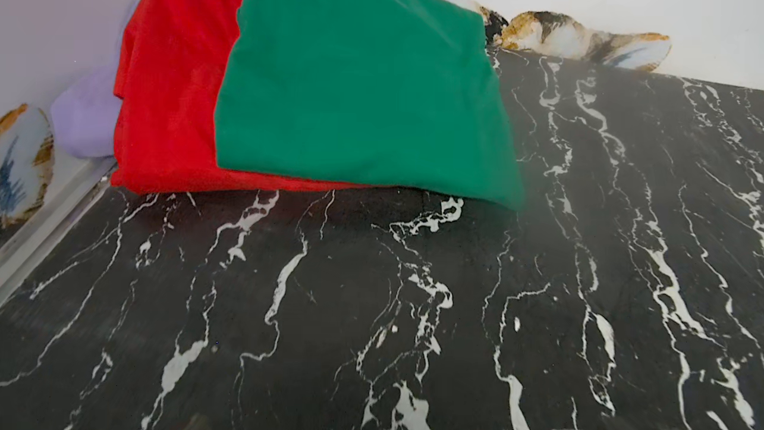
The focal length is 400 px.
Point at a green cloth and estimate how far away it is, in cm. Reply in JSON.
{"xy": [358, 95], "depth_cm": 27.9}
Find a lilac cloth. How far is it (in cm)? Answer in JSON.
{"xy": [85, 110], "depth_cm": 29.5}
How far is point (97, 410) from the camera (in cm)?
18.7
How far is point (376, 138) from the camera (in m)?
0.262
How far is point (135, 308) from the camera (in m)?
0.221
